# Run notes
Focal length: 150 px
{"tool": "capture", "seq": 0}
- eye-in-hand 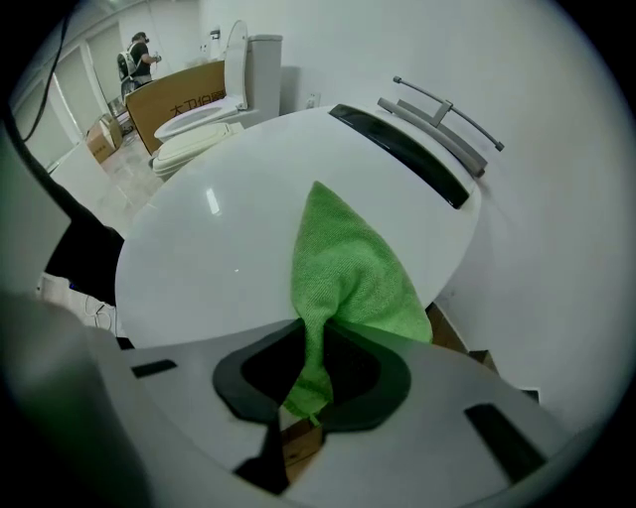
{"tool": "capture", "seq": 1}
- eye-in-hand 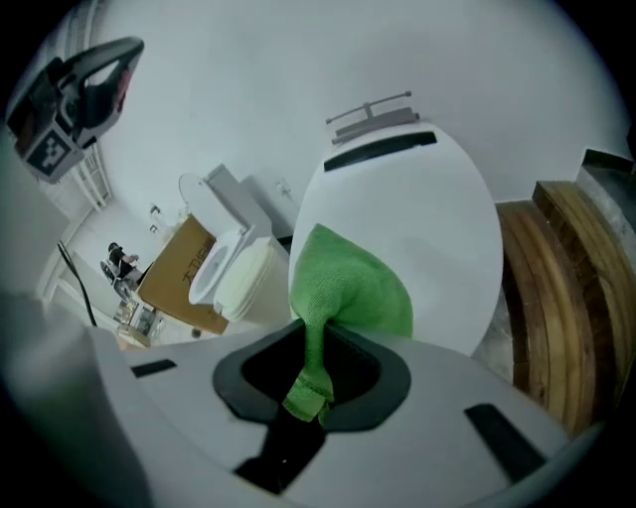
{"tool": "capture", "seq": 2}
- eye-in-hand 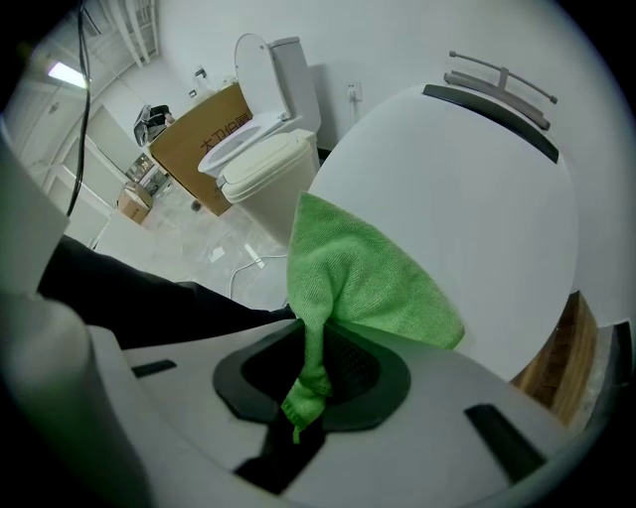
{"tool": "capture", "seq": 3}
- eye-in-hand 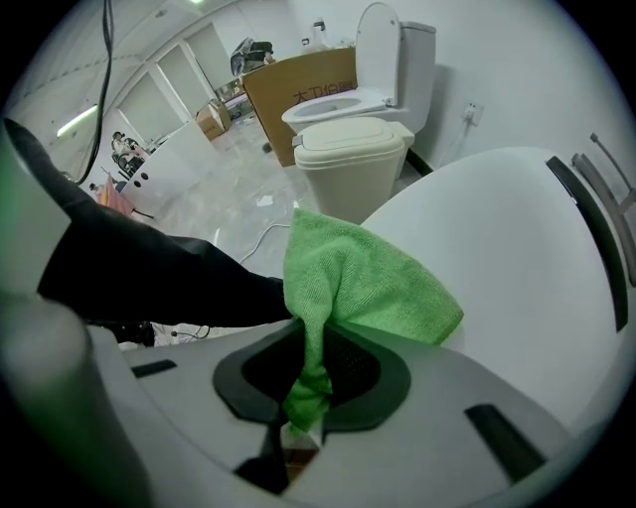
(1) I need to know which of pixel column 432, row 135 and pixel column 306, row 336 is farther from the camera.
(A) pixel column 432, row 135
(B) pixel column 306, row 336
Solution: A
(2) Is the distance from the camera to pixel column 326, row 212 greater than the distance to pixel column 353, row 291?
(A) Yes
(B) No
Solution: A
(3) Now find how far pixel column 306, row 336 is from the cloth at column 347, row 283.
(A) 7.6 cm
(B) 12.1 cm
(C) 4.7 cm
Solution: C
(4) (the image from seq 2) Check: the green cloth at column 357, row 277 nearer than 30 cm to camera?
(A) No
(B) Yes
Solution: B
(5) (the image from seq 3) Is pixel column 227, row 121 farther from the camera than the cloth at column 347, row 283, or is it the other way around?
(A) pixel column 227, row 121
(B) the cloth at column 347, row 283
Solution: A
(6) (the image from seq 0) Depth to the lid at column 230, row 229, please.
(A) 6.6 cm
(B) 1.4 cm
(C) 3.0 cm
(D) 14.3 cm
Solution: D
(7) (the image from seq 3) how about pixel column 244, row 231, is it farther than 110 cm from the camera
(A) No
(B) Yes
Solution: A
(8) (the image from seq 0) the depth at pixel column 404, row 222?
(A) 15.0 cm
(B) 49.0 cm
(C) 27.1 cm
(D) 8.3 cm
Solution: A
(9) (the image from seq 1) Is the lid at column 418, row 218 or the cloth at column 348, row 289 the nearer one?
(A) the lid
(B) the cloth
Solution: B
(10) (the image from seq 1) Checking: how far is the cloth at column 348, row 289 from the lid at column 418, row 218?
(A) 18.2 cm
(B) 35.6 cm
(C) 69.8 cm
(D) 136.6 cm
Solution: A
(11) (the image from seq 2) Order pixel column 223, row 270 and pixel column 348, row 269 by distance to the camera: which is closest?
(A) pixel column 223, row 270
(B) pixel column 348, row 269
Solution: B
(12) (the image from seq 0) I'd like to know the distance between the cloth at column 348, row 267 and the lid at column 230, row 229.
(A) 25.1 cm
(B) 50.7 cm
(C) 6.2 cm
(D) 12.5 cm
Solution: D
